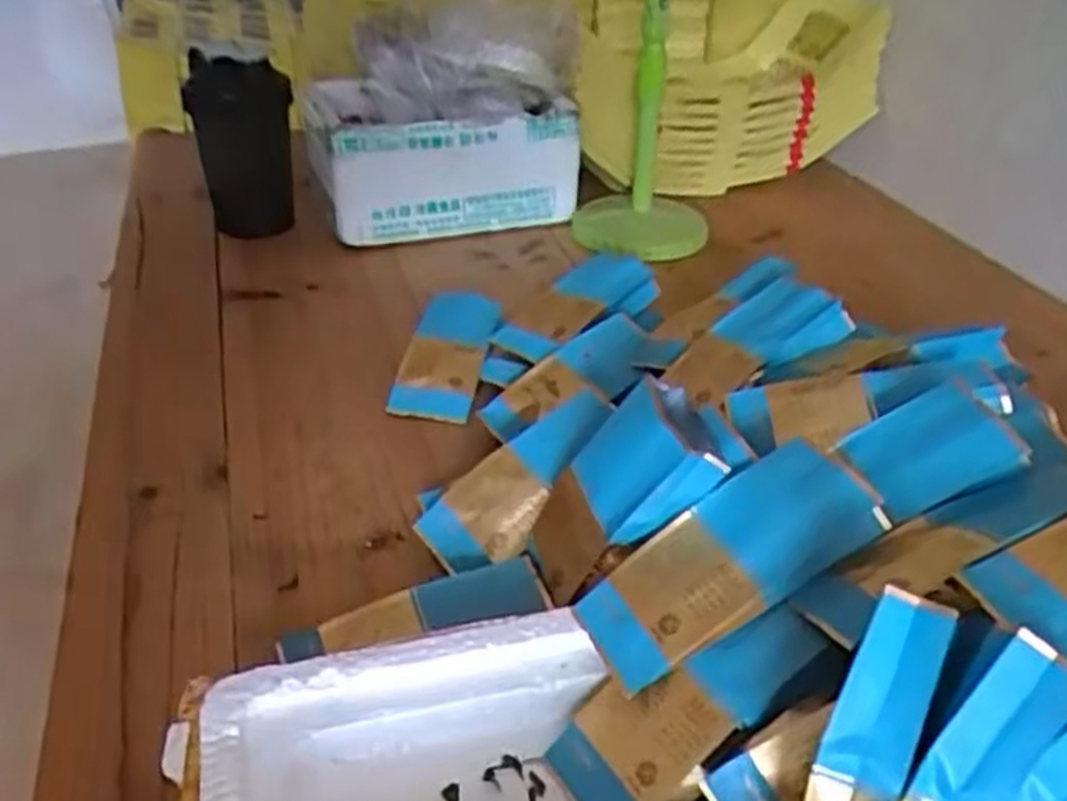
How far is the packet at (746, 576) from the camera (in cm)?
39.8
